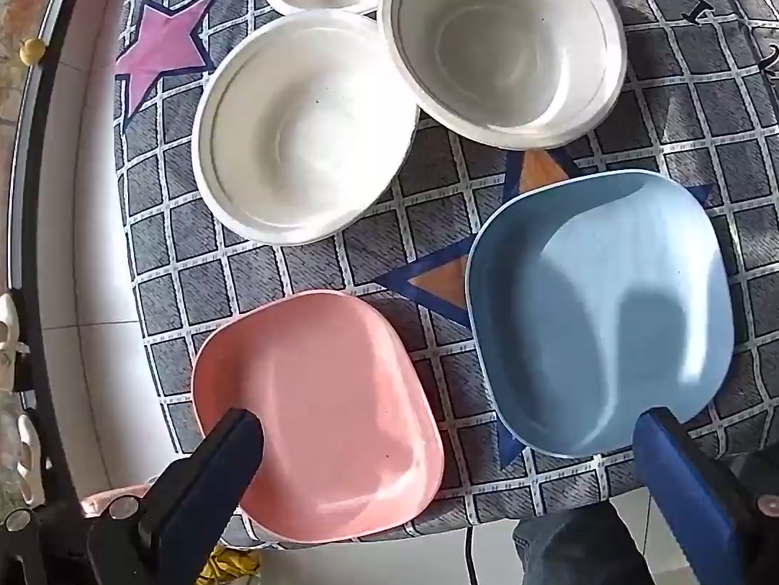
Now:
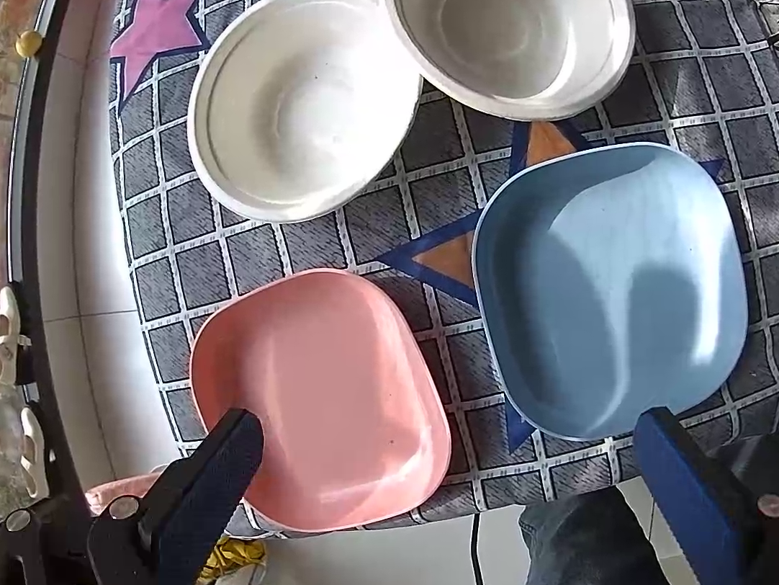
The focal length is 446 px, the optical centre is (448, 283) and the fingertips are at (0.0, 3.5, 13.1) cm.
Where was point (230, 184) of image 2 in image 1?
[232, 205]
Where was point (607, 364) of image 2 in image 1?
[597, 384]
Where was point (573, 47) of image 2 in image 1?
[566, 76]
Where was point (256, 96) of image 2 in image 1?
[258, 120]
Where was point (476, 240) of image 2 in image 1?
[469, 263]
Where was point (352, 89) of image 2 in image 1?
[352, 116]
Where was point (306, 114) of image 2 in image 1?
[307, 139]
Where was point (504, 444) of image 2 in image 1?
[495, 460]
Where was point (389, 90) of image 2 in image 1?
[387, 117]
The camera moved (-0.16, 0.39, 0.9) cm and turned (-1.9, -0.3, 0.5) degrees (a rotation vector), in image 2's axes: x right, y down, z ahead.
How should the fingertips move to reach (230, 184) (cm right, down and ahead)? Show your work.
In image 1: (232, 205)
Lens distortion: too large to triangulate
Depth by eye ≈ 22.3 cm
Right of the camera ≈ -12.1 cm
Down from the camera ≈ -5.5 cm
From the fingertips = (right, down, depth) - fingertips = (-12.1, -5.5, 22.3) - (0.0, 3.5, 13.1) = (-12.1, -9.0, 9.2) cm
Is that point where the fingertips would close? no
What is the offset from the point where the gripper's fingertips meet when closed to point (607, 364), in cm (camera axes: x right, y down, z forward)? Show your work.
In image 1: (597, 384)
Lens distortion: small
With the camera's turn undone = (597, 384) rotated by (1.9, 0.3, -0.5) degrees = (599, 367)
Disparity in x = 599 - 607 = -8 px, too small to triangulate
Depth by eye ≈ 24.6 cm
Right of the camera ≈ 9.4 cm
Down from the camera ≈ 4.8 cm
From the fingertips = (right, down, depth) - fingertips = (9.4, 4.8, 24.6) - (0.0, 3.5, 13.1) = (9.4, 1.3, 11.5) cm
Is that point where the fingertips would close? no
